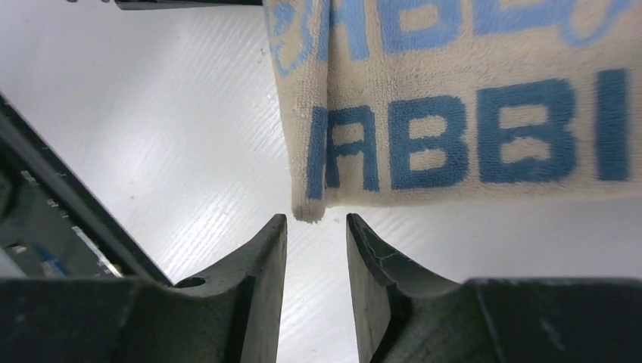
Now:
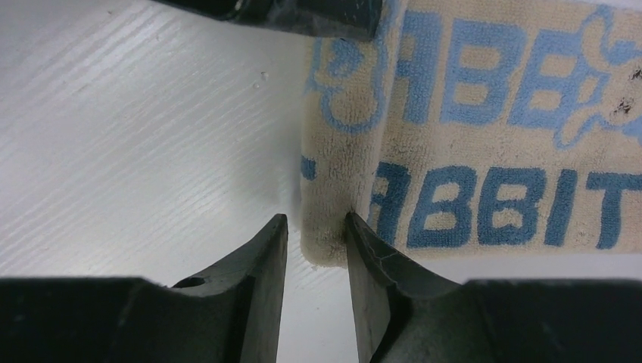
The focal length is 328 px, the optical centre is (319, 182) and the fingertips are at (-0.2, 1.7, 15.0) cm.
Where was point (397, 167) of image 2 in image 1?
[363, 108]
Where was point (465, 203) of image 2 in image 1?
[458, 137]
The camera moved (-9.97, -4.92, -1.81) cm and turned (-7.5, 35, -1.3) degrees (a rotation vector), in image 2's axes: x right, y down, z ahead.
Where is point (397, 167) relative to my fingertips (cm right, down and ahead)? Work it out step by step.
Match in image 1: (363, 108)
Lens distortion: small
With the camera's turn undone = (363, 108) rotated by (7.5, -35, 1.3) degrees = (149, 47)
Shift in x = 149 - 397 = -248 px
Pixels from centre = 149 - 319 = -170 px
Depth = (focal length * move right - pixels from centre * move ahead) / shift = (328 * (-9.97) - (-170) * (-1.81)) / (-248) = (-3270.16 - 307.7) / (-248) = -3577.86 / (-248) = 14.4 cm
Right of the camera = (x - centre x) * depth / focal length = (397 - 319) * 14.4 / 328 = 3.4 cm
Down from the camera = (y - centre y) * depth / focal length = (167 - 182) * 14.4 / 328 = -0.7 cm
Offset = (right, down, depth) - fingertips = (3.4, -0.7, 14.4) - (-0.2, 1.7, 15.0) = (3.6, -2.4, -0.6) cm
Would closing now pinch that exact spot? no
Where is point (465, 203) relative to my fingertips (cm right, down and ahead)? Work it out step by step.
Match in image 1: (458, 137)
Lens distortion: small
With the camera's turn undone = (458, 137) rotated by (7.5, -35, 1.3) degrees = (251, 96)
Shift in x = 251 - 465 = -214 px
Pixels from centre = 251 - 319 = -68 px
Depth = (focal length * move right - pixels from centre * move ahead) / shift = (328 * (-9.97) - (-68) * (-1.81)) / (-214) = (-3270.16 - 123.08) / (-214) = -3393.24 / (-214) = 15.9 cm
Right of the camera = (x - centre x) * depth / focal length = (465 - 319) * 15.9 / 328 = 7.1 cm
Down from the camera = (y - centre y) * depth / focal length = (203 - 182) * 15.9 / 328 = 1.0 cm
Offset = (right, down, depth) - fingertips = (7.1, 1.0, 15.9) - (-0.2, 1.7, 15.0) = (7.3, -0.7, 0.9) cm
Would closing now pinch that exact spot? no
